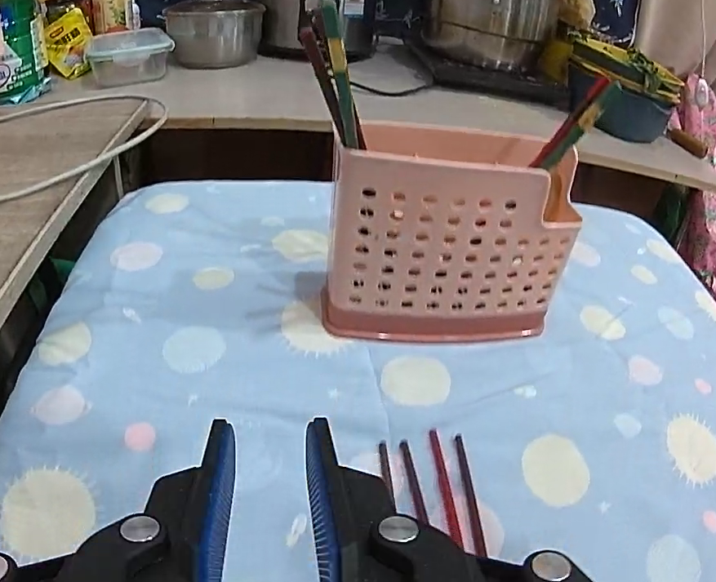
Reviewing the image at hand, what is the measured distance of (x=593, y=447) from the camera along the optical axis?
1.040 ft

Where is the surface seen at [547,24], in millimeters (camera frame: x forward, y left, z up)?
(802, -375, 492)

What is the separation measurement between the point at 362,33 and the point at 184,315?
2.456ft

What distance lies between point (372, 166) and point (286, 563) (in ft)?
0.76

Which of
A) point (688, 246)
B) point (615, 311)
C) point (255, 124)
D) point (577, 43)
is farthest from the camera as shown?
point (688, 246)

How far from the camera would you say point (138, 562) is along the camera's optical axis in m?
0.07

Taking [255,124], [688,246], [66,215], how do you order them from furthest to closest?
[688,246], [255,124], [66,215]

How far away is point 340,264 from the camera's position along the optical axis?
13.58 inches

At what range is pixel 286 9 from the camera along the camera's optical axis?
81.4 cm

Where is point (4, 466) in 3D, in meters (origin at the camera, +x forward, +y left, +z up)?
(0.242, 0.216, -0.111)

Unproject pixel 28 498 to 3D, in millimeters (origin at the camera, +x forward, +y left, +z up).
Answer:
(232, 190, -125)

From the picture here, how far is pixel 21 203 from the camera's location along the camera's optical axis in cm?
36.3

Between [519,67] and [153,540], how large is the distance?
96.8 centimetres

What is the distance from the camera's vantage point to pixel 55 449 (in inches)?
10.28

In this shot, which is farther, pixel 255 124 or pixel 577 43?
pixel 577 43

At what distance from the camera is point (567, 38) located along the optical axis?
0.87 meters

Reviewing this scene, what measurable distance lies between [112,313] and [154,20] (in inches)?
40.23

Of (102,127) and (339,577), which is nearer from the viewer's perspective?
(339,577)

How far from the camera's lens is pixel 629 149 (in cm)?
78.3

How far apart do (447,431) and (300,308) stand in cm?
15.3

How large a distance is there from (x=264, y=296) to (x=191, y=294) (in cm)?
6.0

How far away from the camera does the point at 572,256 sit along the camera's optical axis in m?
0.51

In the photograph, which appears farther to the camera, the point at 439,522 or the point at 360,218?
the point at 360,218
